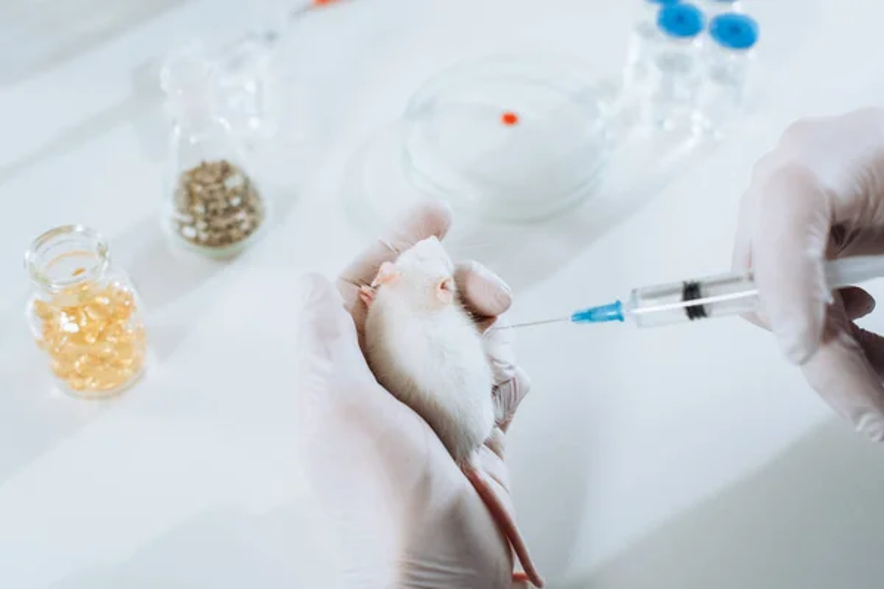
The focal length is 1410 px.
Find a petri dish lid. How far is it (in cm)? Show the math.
Pixel: (507, 137)
Endpoints: (402, 143), (604, 130)
Size in pixels = √((604 - 402)² + (143 - 130)²) = 202 px
Real size ≈ 9.0 cm
Depth = focal length · real size / size in pixels = 1410 · 9.0 / 202 = 62.8 cm
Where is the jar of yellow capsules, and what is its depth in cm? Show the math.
Pixel: (84, 312)
Endpoints: (55, 228), (112, 393)
Size in pixels = √((112 - 55)² + (393 - 228)²) = 175 px
Real size ≈ 6.7 cm
Depth = focal length · real size / size in pixels = 1410 · 6.7 / 175 = 54.0 cm
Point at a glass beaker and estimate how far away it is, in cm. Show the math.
Pixel: (207, 167)
Endpoints: (181, 50), (226, 256)
Size in pixels = √((226 - 181)² + (256 - 50)²) = 211 px
Real size ≈ 8.8 cm
Depth = focal length · real size / size in pixels = 1410 · 8.8 / 211 = 58.8 cm
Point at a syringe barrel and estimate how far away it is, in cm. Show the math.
Pixel: (693, 299)
Endpoints: (628, 309), (756, 290)
Size in pixels = √((756 - 628)² + (309 - 290)²) = 129 px
Real size ≈ 4.5 cm
Depth = focal length · real size / size in pixels = 1410 · 4.5 / 129 = 49.2 cm
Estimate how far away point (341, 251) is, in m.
0.60
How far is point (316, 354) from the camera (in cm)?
48.3
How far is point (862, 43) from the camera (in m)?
0.69
